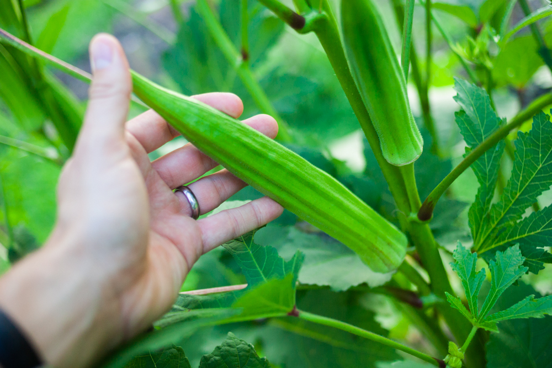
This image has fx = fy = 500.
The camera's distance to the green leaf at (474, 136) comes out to 27.4 cm.
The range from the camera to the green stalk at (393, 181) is 29.2 cm.
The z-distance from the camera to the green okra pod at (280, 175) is 28.4 cm.
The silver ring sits 30.4 cm from the camera.
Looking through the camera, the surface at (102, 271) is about 22.2 cm away.
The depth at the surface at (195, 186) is 30.9 cm.
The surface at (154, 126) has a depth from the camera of 30.5 cm.
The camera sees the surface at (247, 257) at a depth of 27.4 cm.
